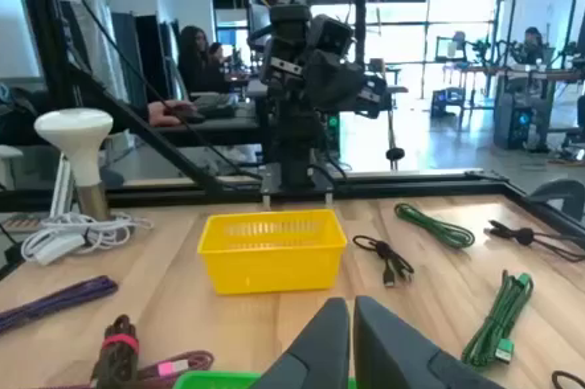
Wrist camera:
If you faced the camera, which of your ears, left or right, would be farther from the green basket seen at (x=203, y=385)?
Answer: left
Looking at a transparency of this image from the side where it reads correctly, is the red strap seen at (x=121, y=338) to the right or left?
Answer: left
